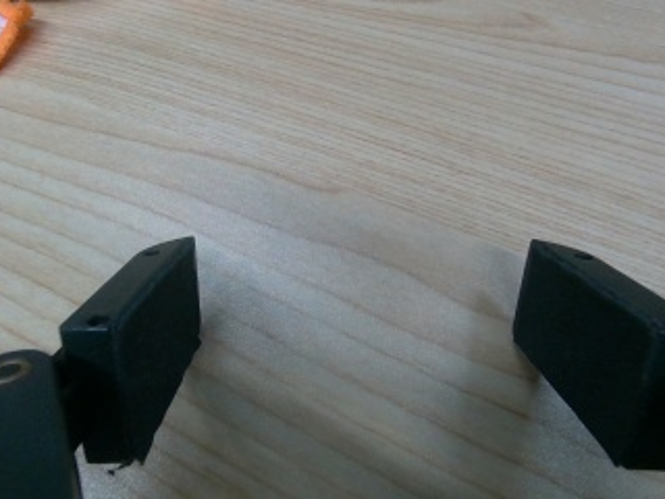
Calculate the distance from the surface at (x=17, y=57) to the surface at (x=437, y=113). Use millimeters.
138 millimeters
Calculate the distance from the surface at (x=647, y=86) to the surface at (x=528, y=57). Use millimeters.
37 millimeters
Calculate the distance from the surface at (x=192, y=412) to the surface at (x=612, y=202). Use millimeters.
118 millimeters
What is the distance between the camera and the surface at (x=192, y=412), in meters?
0.094 meters
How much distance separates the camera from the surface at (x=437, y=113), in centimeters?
13.7 centimeters
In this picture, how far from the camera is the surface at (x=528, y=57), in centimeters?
15.0 centimeters
